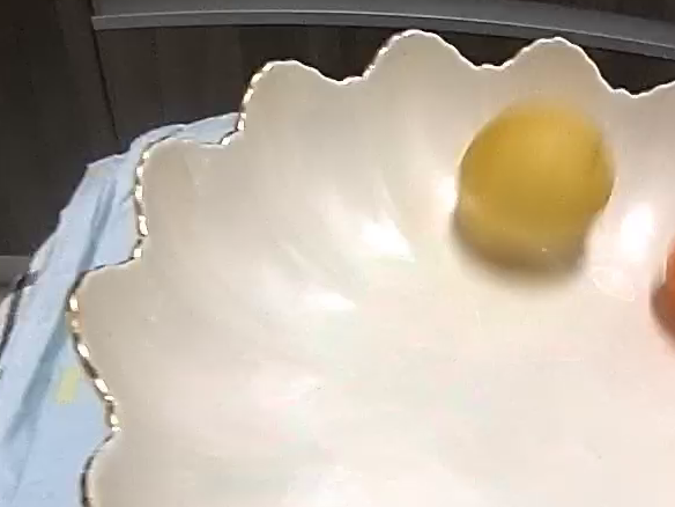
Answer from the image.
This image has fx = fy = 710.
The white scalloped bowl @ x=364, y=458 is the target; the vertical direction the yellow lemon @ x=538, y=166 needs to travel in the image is down.
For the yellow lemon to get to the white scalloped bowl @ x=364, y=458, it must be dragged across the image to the left.
